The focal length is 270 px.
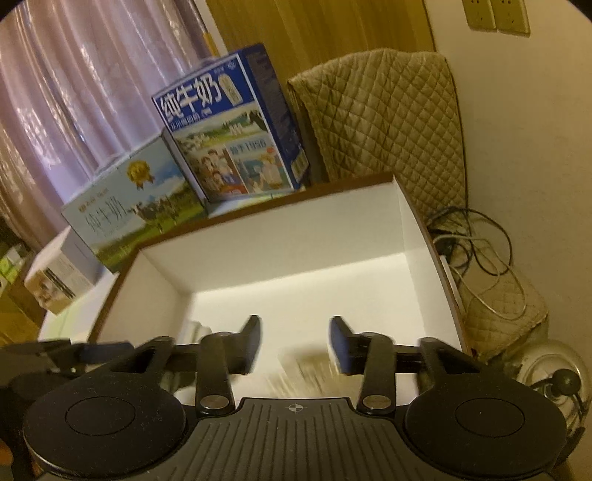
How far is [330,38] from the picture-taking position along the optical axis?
0.461 m

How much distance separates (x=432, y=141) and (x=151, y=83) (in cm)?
128.1

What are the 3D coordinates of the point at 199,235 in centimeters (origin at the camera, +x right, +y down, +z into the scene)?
(-11.5, -2.6, 32.2)

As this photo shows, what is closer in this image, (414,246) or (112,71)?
(414,246)

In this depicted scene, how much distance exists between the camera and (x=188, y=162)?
0.528m

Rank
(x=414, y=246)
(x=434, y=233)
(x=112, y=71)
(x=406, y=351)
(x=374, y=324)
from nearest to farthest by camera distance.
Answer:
(x=406, y=351) → (x=414, y=246) → (x=374, y=324) → (x=434, y=233) → (x=112, y=71)

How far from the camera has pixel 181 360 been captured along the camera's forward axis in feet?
0.265

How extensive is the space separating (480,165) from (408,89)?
284 millimetres

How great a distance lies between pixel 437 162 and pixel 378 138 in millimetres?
199

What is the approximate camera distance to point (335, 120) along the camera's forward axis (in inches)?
21.11

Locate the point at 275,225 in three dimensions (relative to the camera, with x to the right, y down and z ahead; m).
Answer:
(-0.022, -0.034, 0.307)

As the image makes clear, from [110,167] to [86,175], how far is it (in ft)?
3.809

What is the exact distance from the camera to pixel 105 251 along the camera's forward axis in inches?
19.98

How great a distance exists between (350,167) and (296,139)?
6.02 inches

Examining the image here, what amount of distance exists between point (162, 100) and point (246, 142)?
196 millimetres

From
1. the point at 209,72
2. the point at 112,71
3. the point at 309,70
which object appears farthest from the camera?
the point at 112,71

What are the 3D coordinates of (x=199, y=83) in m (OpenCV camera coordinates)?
(-0.164, -0.297, 0.386)

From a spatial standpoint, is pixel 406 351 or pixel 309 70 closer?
pixel 406 351

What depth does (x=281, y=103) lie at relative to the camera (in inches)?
17.60

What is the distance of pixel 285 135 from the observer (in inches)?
18.29

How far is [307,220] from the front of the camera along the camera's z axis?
300mm

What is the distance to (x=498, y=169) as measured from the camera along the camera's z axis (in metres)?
0.531

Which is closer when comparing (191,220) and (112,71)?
(191,220)
